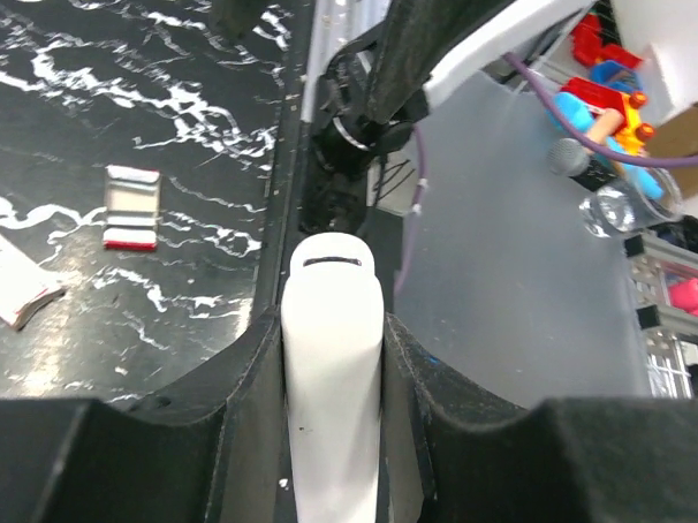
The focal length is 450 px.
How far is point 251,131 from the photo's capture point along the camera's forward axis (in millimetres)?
450

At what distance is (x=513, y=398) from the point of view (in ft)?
1.573

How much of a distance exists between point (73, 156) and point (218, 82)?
0.160 m

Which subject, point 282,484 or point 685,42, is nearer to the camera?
point 282,484

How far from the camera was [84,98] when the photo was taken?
387 mm

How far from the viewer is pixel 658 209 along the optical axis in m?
0.580

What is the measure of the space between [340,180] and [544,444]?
436mm

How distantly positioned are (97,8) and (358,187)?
11.99 inches

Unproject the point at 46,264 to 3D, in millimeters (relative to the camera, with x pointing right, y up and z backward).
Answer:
(-227, -2, -330)

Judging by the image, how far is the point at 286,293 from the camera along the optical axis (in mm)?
124

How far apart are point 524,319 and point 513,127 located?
284 mm

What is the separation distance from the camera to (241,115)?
451 millimetres

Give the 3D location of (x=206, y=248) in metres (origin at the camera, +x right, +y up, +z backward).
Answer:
(-0.123, 0.011, -0.389)

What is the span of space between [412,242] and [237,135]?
8.33 inches

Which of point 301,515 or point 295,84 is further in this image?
point 295,84

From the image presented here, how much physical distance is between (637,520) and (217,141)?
1.464ft

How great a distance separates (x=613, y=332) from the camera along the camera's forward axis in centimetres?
58.7

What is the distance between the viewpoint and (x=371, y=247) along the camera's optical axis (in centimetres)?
46.4

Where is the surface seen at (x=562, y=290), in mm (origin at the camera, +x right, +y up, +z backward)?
(269, -37, -571)

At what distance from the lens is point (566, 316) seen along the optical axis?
1.831 ft

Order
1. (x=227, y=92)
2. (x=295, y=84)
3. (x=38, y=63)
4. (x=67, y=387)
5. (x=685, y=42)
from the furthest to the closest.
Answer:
(x=685, y=42) > (x=295, y=84) > (x=227, y=92) > (x=38, y=63) > (x=67, y=387)

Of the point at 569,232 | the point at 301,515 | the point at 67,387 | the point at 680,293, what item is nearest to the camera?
the point at 301,515
